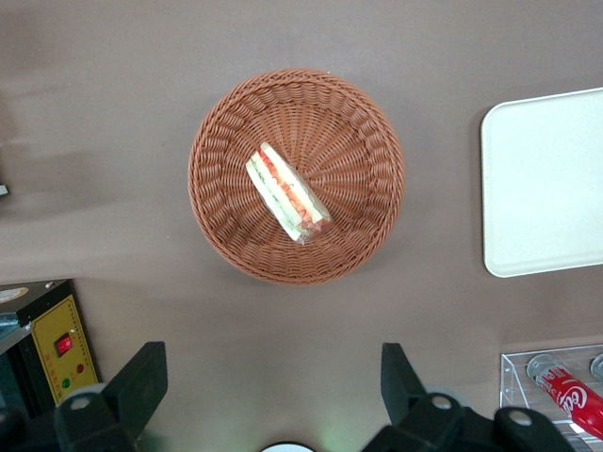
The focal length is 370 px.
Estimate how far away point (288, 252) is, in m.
0.559
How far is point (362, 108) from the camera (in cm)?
46.8
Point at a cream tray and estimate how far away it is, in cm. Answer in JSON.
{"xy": [547, 187], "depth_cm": 54.7}
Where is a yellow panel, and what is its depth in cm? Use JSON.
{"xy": [53, 344], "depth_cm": 53.0}
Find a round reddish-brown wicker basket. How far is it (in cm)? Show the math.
Location: (218, 226)
Edges: (220, 254), (372, 101)
Apparent size = √((372 − 220)² + (254 − 101)²) = 216 px
True size ≈ 29.1 cm
Depth = focal length × true size ÷ apparent size = 370 × 29.1 ÷ 216 = 49.8 cm
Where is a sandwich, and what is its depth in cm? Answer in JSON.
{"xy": [288, 193], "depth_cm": 46.0}
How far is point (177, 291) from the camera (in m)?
0.594
